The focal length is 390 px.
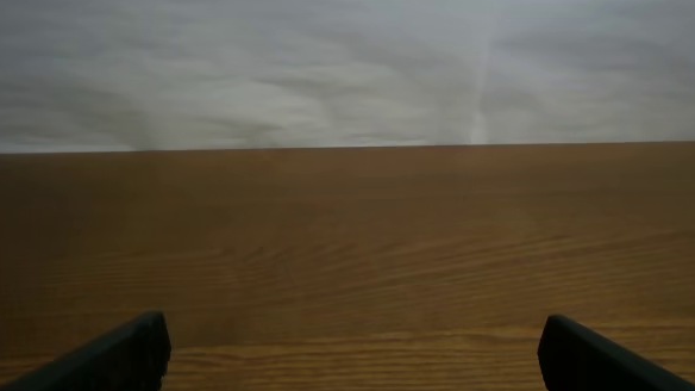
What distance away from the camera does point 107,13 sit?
1.749 feet

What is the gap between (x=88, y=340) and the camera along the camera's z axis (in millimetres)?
304

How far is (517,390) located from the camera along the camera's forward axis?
26.7 cm

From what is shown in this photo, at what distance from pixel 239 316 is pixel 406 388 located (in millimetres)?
148

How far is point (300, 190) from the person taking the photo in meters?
0.517

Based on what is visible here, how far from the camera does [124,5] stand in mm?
529

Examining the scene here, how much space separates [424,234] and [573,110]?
40.6cm

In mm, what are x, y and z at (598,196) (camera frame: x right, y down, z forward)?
(334, 1, 509)

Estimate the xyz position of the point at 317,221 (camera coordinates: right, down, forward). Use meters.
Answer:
(-0.035, 0.030, 0.453)

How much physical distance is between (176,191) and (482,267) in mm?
390

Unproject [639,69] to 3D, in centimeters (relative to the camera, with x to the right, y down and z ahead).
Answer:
(47.3, -20.3, 61.5)

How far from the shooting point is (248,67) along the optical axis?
579 mm

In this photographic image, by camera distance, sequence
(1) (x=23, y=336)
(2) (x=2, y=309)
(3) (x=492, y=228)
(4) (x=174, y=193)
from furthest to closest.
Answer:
(4) (x=174, y=193) → (3) (x=492, y=228) → (2) (x=2, y=309) → (1) (x=23, y=336)

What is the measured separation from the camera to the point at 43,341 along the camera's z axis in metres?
0.303

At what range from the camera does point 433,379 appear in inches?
10.83

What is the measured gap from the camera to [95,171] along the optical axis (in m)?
0.561

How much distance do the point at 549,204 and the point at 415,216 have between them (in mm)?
178

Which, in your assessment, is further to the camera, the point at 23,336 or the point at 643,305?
the point at 643,305

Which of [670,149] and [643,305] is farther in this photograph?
[670,149]

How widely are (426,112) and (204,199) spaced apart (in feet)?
1.209

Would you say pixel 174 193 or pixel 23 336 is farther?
pixel 174 193

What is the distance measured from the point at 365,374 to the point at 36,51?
63.1 cm

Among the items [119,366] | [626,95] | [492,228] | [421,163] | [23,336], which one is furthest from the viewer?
[626,95]
